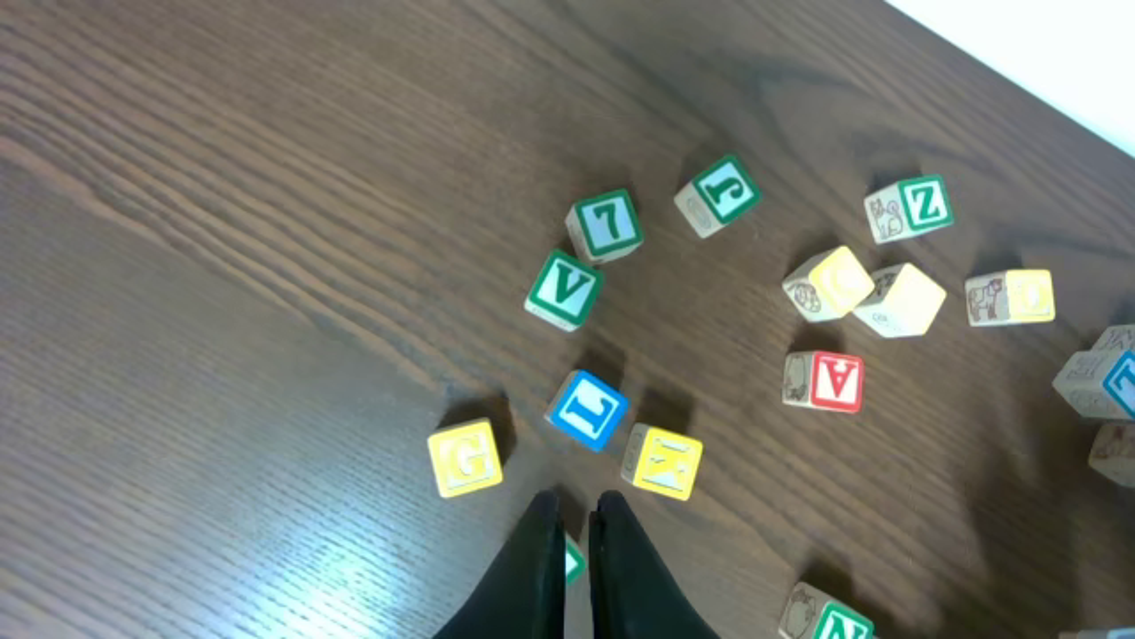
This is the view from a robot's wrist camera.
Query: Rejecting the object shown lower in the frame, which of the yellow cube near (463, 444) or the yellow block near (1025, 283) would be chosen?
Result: The yellow block
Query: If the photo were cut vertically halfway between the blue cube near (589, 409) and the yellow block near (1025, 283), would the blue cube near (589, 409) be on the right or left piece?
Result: Left
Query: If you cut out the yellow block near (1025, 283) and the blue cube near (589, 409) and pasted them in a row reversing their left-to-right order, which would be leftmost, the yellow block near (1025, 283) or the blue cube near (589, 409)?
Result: The yellow block
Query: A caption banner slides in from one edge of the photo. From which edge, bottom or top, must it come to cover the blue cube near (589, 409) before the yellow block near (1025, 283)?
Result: Bottom
